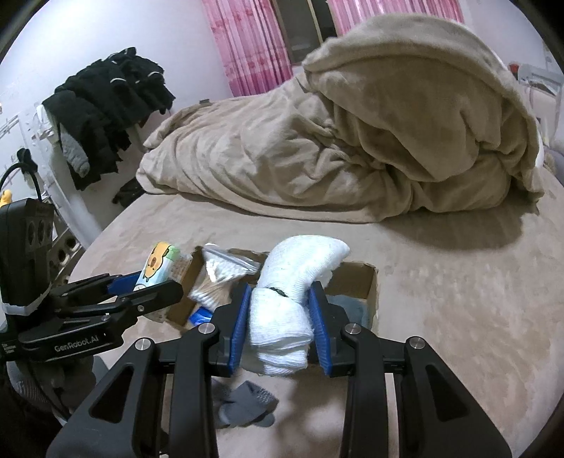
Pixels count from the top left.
### What distance is the surface at (455, 268) from the camera at?
252 millimetres.

### Give the 3D distance separating the surface at (252, 161) and the surface at (455, 268).
416 millimetres.

### Assess if the surface at (219, 399) is at a larger distance from the camera than the surface at (252, 161). (yes/no)
No.

### Which of the surface at (248, 244) and the surface at (307, 347) is at the greater distance from the camera?
The surface at (248, 244).

### How do the surface at (322, 200) and the surface at (220, 311) compare, which is closer to the camera?
The surface at (220, 311).

### how far is it the surface at (307, 347) to the surface at (219, 399)
184 millimetres.

